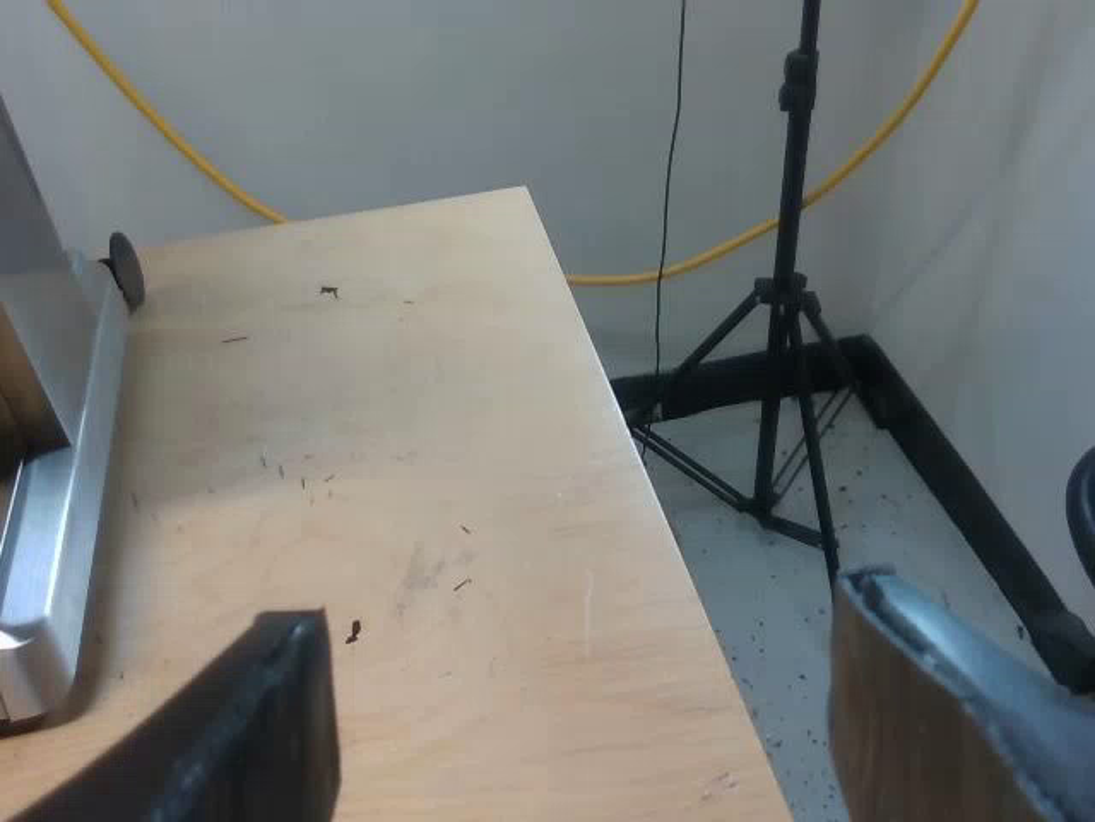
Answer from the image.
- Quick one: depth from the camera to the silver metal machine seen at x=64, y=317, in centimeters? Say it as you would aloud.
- fifty-six centimetres
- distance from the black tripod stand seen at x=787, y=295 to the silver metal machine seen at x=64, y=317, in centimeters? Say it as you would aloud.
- eighty-seven centimetres
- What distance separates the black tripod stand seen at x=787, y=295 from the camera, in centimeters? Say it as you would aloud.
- one hundred twenty-four centimetres
